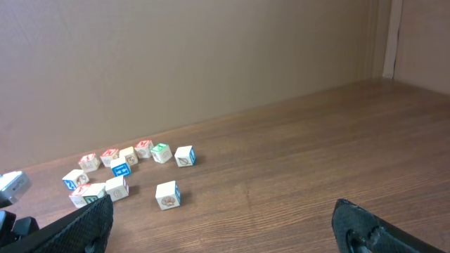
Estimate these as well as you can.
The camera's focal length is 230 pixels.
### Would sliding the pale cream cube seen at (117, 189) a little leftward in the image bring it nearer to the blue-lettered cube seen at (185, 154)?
no

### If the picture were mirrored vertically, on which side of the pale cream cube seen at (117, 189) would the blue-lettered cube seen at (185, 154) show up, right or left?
right

